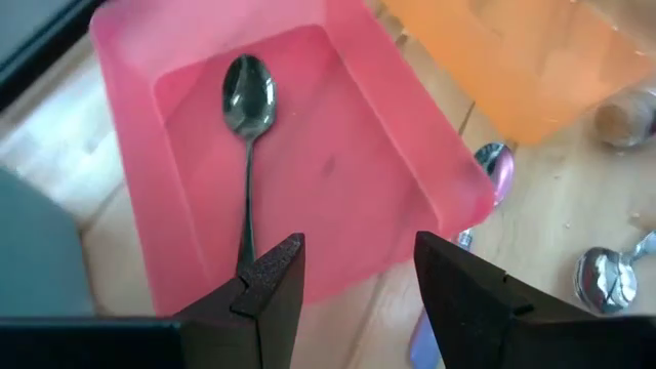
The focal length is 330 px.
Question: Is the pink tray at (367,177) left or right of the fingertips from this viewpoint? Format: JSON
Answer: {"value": "right"}

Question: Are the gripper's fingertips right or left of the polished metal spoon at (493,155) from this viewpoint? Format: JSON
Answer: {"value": "left"}

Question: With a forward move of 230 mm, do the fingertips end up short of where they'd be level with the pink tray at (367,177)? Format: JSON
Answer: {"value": false}

